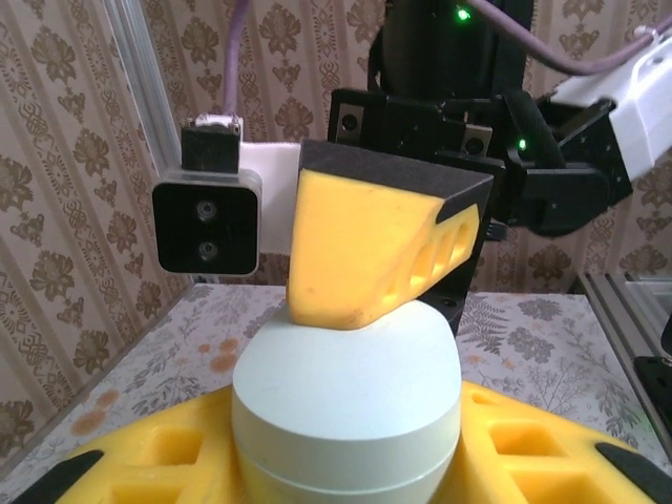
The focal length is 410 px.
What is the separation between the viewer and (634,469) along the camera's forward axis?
56 millimetres

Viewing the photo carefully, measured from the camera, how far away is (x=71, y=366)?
1.950 feet

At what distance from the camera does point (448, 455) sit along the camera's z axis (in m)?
0.062

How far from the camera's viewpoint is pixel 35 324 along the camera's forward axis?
540 mm

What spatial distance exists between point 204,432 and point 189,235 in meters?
0.111

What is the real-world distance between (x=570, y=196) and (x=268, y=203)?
0.509 feet

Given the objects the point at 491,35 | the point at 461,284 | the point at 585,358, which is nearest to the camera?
the point at 461,284

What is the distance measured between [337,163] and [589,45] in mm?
617

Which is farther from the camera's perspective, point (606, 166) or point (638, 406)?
point (638, 406)

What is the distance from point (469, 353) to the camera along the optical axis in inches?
22.01

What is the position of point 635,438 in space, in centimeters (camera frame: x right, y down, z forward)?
(30.7, 19.3, 42.0)

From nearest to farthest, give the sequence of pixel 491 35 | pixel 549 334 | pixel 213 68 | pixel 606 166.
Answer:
pixel 491 35
pixel 606 166
pixel 549 334
pixel 213 68

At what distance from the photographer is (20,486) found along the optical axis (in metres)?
0.454

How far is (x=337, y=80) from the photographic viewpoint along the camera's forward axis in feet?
2.110

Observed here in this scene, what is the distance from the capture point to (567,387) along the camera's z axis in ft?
1.598

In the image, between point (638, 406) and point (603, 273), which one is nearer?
point (638, 406)

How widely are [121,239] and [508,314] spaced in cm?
63.8

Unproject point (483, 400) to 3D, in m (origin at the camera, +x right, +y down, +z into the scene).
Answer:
(0.027, 0.028, 0.078)

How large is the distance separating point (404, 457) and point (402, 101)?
4.63 inches

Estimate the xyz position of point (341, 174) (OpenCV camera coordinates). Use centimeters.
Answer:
(0.0, -1.8, 9.4)

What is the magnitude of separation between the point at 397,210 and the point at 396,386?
0.040 m

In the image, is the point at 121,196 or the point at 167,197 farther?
the point at 121,196

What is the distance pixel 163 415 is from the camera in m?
0.071
